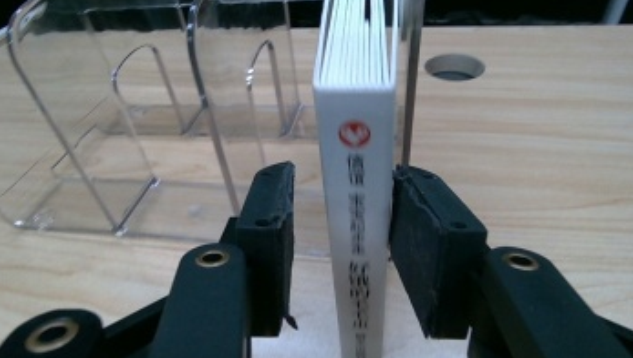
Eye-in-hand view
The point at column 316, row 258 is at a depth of 0.21 metres.
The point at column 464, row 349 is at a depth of 0.17 metres.
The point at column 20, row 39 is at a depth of 0.16 metres.
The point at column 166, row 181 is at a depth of 0.26 metres.
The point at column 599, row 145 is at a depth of 0.25 metres.
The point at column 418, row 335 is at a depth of 0.17 metres.
